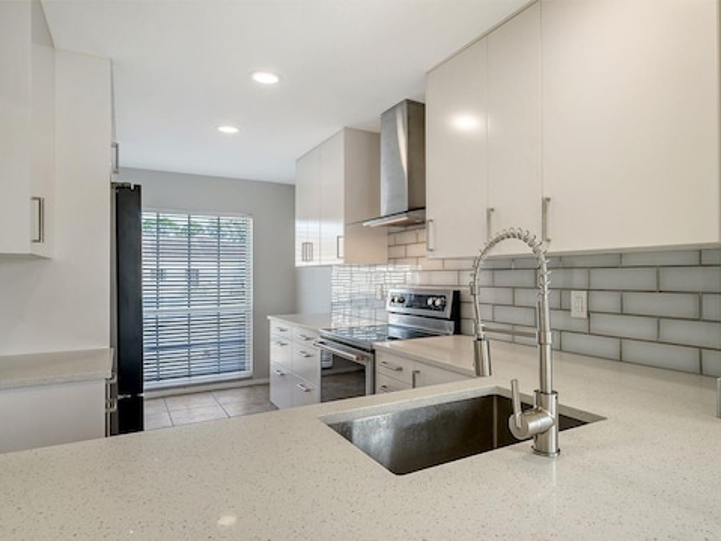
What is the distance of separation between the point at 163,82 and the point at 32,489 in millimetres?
2264

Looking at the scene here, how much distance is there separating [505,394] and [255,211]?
4.25m

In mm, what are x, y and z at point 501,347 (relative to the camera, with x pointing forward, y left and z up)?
(2123, -683, -369)

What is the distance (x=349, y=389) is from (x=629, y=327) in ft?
4.75

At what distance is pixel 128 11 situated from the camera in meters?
1.82

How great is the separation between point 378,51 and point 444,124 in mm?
452

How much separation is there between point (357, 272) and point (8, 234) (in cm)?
249

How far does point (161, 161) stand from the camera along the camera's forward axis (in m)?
4.29

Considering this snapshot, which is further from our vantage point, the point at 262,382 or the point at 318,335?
the point at 262,382

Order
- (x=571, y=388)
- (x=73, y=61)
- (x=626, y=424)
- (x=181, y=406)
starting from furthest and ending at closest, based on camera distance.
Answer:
1. (x=181, y=406)
2. (x=73, y=61)
3. (x=571, y=388)
4. (x=626, y=424)

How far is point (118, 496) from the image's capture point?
710 millimetres

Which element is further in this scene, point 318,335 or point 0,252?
point 318,335

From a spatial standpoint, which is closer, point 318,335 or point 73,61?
point 73,61

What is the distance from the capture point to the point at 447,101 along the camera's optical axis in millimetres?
2141

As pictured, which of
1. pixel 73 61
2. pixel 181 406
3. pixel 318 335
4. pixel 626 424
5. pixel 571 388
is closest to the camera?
pixel 626 424

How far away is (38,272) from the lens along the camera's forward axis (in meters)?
2.15

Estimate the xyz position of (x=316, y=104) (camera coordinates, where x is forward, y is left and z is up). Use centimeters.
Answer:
(278, 26, 102)

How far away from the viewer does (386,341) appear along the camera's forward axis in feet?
7.81

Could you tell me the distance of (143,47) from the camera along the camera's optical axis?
6.90 ft

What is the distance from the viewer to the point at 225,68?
230 centimetres

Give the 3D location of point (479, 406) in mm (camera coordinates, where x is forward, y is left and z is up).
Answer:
(1328, -359, -406)

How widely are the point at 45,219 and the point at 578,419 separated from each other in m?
2.13

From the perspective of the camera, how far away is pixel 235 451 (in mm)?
874
